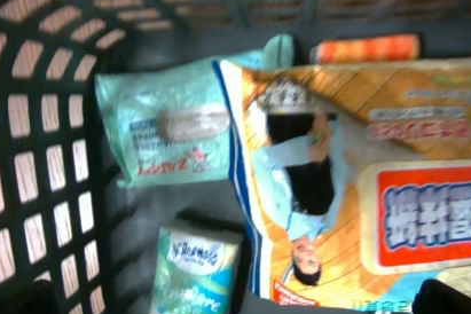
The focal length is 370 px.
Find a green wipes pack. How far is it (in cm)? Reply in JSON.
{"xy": [197, 251], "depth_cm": 23.8}
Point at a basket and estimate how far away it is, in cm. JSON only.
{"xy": [12, 112], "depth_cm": 18.9}
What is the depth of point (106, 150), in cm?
25.6
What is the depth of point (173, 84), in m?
0.216
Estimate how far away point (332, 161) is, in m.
0.159
